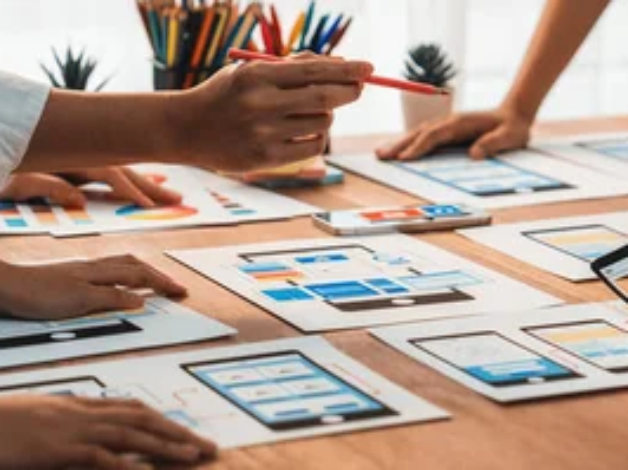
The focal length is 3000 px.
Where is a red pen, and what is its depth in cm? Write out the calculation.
Location: (369, 79)
Endpoints: (227, 53), (447, 93)
Size in the image = sqrt((447 - 227)^2 + (93 - 53)^2) = 224 px
True size: about 16.7 cm
Distance = focal length * true size / size in the image = 3000 * 16.7 / 224 = 223.7 cm
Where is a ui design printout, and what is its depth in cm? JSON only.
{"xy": [230, 390], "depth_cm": 186.9}
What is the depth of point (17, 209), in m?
2.431
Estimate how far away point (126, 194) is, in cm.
246.0
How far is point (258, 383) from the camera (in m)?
1.885
